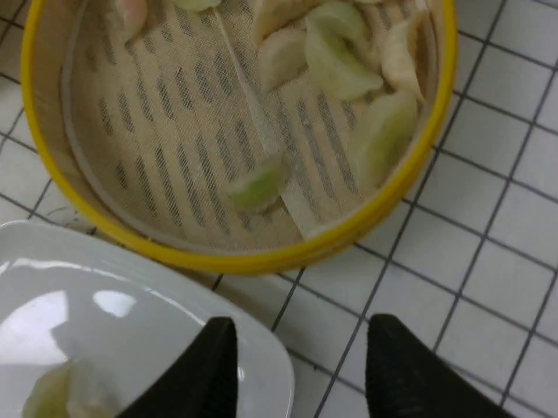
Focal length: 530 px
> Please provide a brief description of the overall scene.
A round, yellow-rimmed container with a woven base holds several pale green and cream pieces that resemble dumplings. A glossy white dish holding similar-coloured food is partly visible beside it, and both rest on a surface with a white tile pattern. Two dark gripper fingers extend into view from the bottom edge.
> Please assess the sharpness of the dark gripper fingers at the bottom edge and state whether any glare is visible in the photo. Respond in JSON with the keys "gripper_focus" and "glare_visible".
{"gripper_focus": "blurred", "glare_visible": true}
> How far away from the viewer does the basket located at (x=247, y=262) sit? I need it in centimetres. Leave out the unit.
28.4
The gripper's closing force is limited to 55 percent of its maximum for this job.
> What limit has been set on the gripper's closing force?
55 percent of maximum
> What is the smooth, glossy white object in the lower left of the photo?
It is a white plate or shallow dish, only partly in view.
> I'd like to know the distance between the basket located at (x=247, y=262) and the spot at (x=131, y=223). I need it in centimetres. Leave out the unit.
8.8
